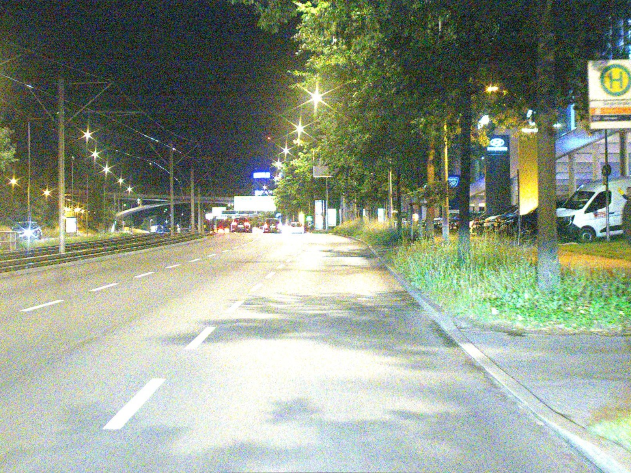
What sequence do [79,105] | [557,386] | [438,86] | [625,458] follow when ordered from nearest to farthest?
[625,458], [557,386], [438,86], [79,105]

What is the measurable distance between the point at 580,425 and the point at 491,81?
72.0ft

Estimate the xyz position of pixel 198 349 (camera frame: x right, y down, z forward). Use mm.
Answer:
(-1368, 1311, 15852)

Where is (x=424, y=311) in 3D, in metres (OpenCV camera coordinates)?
(1.80, 1.24, 22.31)

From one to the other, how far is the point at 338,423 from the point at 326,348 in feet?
19.7

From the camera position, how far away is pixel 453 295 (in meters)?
22.5

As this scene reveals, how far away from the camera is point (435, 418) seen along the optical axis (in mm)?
10579

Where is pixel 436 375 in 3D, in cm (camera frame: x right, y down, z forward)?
(122, 139, 1369)

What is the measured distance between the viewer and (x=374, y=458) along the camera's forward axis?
881 centimetres

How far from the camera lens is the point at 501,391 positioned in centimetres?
1233

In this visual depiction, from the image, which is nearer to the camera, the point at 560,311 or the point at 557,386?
the point at 557,386

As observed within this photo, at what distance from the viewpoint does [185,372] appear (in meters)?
13.6

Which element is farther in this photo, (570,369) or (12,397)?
(570,369)

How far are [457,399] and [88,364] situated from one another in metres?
4.36

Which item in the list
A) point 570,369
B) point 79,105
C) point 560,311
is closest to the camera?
point 570,369

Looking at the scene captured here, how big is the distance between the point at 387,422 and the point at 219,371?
3.63 meters

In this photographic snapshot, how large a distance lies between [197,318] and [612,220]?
35.9 meters

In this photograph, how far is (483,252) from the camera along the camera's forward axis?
109ft

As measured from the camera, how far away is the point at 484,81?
31554mm

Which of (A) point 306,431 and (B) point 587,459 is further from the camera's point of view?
(A) point 306,431

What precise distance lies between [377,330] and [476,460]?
985 centimetres

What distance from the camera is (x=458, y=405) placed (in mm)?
11385

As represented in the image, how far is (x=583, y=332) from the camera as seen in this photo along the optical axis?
16704 mm
